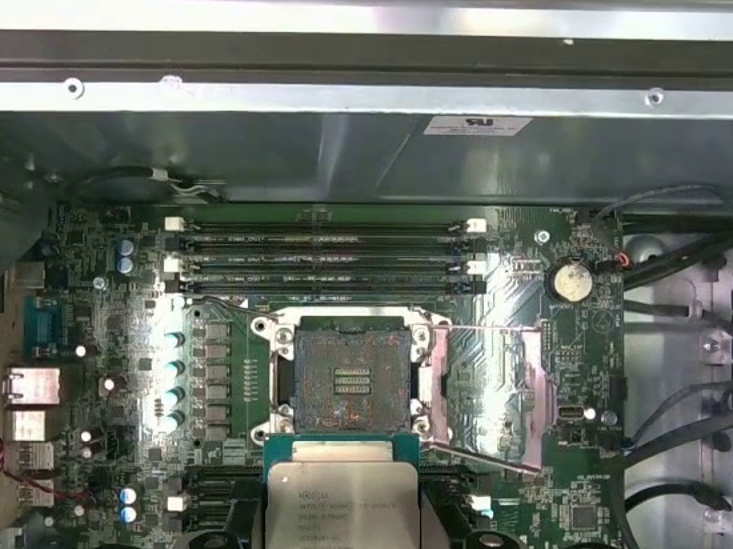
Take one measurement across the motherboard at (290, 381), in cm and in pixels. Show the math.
True span ≈ 30.3 cm
Edges: (9, 381), (624, 381)
Span in pixels = 624 - 9 = 615 px
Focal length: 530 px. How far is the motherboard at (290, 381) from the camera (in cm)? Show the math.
Distance = focal length × true span / span in pixels = 530 × 30.3 / 615 = 26.1 cm
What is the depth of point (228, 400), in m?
0.272
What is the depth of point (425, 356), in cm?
26.8
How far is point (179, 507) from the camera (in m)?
0.252
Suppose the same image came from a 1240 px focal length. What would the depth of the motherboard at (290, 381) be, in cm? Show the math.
Distance = focal length × true span / span in pixels = 1240 × 30.3 / 615 = 61.1 cm
